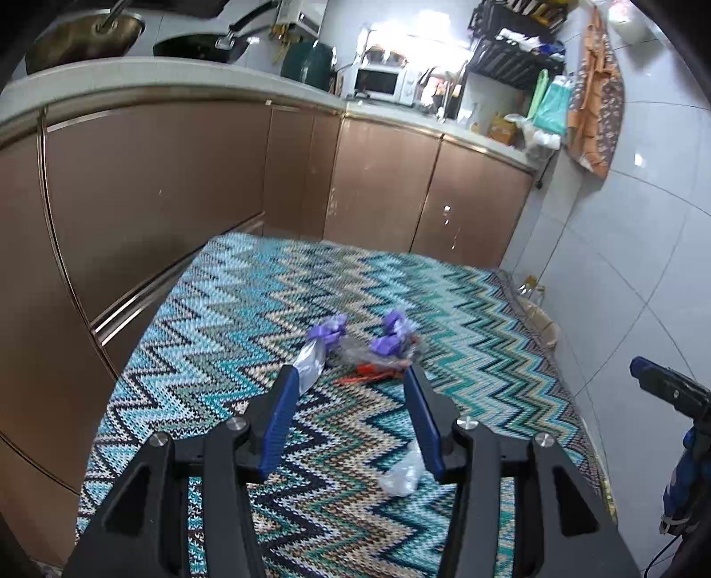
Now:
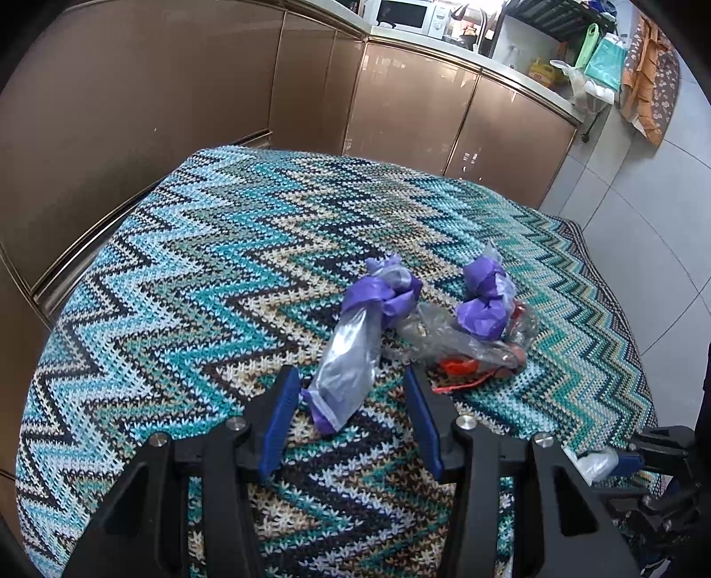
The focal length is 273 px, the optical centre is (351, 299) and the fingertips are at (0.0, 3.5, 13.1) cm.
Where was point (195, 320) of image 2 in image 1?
[219, 379]
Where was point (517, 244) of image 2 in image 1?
[439, 298]
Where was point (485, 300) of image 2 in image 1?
[389, 335]
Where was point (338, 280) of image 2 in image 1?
[307, 329]
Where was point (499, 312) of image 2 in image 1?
[395, 341]
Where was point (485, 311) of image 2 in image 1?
[387, 341]
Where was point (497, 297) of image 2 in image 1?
[394, 333]
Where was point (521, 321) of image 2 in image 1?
[415, 346]
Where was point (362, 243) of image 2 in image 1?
[322, 307]
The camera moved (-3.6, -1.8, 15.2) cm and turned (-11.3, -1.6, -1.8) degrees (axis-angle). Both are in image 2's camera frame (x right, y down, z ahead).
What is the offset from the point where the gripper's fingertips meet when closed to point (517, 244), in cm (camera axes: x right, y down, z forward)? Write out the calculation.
Same point in image 1: (439, 298)
Lens distortion: too large to triangulate
Depth by eye: about 27.1 cm
Right of the camera: about 19.4 cm
Down from the camera: about -6.4 cm
Offset = (right, down, depth) - fingertips = (19.4, -6.4, 27.1) - (0.0, 3.5, 13.1) = (19.4, -9.9, 14.0) cm
Would closing now pinch that exact spot? no
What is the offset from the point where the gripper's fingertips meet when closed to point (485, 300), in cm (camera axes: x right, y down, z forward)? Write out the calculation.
Same point in image 1: (389, 335)
Lens distortion: too large to triangulate
Depth by eye: about 16.4 cm
Right of the camera: about 8.8 cm
Down from the camera: about 0.0 cm
Offset = (right, down, depth) - fingertips = (8.8, 0.0, 16.4) - (0.0, 3.5, 13.1) = (8.8, -3.5, 3.3) cm
Would closing now pinch that exact spot? no
